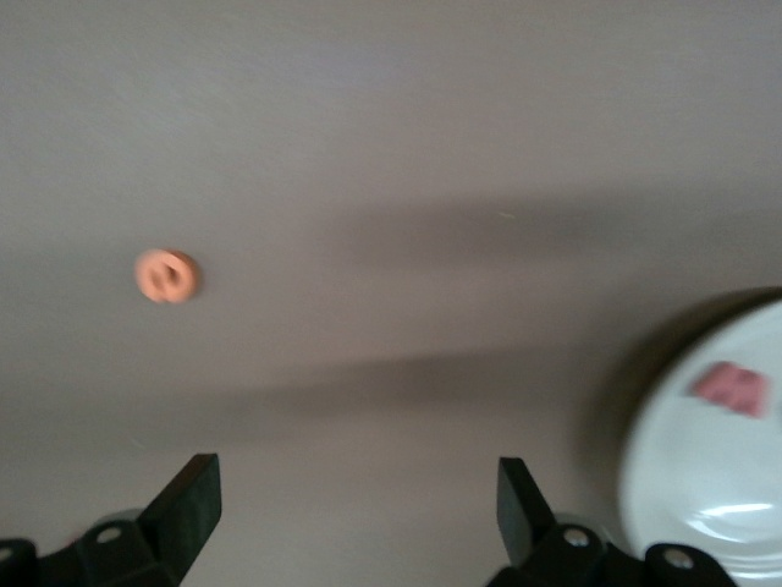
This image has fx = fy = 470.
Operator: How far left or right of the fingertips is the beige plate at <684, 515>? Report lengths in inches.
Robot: 7.2 right
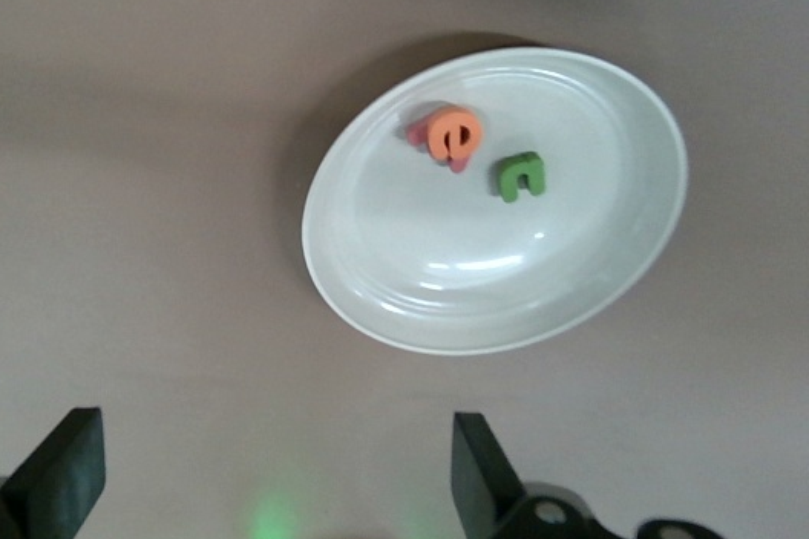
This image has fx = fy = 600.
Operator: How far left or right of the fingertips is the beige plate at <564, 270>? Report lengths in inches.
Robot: 6.2 right
